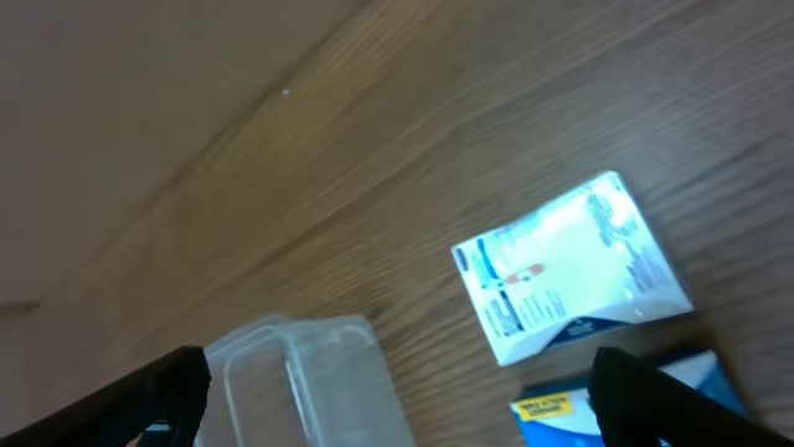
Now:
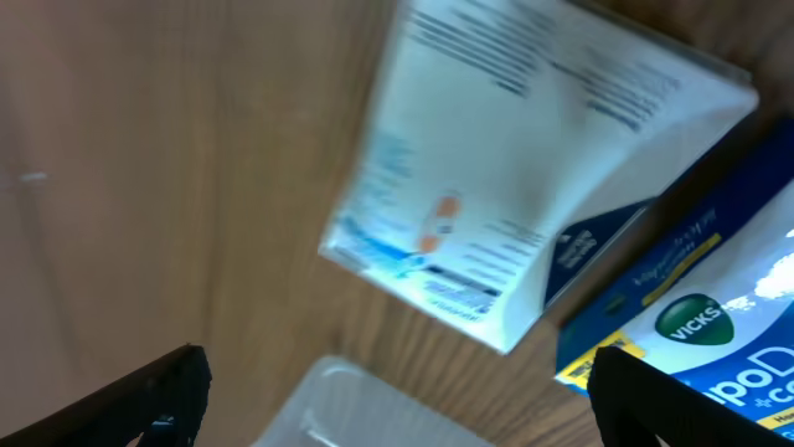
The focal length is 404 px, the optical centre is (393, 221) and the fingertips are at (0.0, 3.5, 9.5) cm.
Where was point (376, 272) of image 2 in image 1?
[471, 276]
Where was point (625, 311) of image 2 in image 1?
[582, 381]
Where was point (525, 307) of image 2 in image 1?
[531, 345]
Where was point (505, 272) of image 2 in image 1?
[535, 321]
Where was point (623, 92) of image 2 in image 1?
[645, 273]
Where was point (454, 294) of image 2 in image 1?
[501, 315]
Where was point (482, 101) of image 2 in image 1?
[589, 236]
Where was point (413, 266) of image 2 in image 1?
[494, 285]
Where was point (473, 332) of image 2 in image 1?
[492, 344]
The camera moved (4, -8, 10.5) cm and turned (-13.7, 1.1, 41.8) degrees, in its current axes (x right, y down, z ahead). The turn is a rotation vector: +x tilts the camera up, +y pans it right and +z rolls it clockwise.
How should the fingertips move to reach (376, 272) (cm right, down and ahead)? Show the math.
Match in image 1: (471, 276)
Lens distortion: small
Corrected for the turn = (471, 276) rotated by (13.7, -1.1, -41.8) degrees = (447, 123)
Shift in y = 123 − 272 = -149 px
Pixels from centre = 123 − 221 = -98 px
Depth = (focal length × move down − pixels from centre × move ahead) / shift = (404 × (-8) − (-98) × 10.5) / (-149) = (-3232 − (-1029)) / (-149) = -2203 / (-149) = 14.8 cm
Right of the camera = (x − centre x) × depth / focal length = (376 − 393) × 14.8 / 404 = -0.6 cm
Down from the camera = (y − centre y) × depth / focal length = (272 − 221) × 14.8 / 404 = 1.9 cm
From the fingertips = (right, down, depth) − fingertips = (-0.6, 1.9, 14.8) − (0.0, 3.5, 9.5) = (-0.6, -1.6, 5.3) cm
Would the fingertips close on that exact spot? no
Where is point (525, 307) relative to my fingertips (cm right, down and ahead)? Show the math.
Match in image 1: (531, 345)
Lens distortion: small
Corrected for the turn = (531, 345) rotated by (13.7, -1.1, -41.8) degrees = (534, 136)
Shift in y = 136 − 307 = -171 px
Pixels from centre = 136 − 221 = -85 px
Depth = (focal length × move down − pixels from centre × move ahead) / shift = (404 × (-8) − (-85) × 10.5) / (-171) = (-3232 − (-892.5)) / (-171) = -2339.5 / (-171) = 13.7 cm
Right of the camera = (x − centre x) × depth / focal length = (525 − 393) × 13.7 / 404 = 4.5 cm
Down from the camera = (y − centre y) × depth / focal length = (307 − 221) × 13.7 / 404 = 2.9 cm
From the fingertips = (right, down, depth) − fingertips = (4.5, 2.9, 13.7) − (0.0, 3.5, 9.5) = (4.5, -0.6, 4.2) cm
Would the fingertips close on that exact spot? no
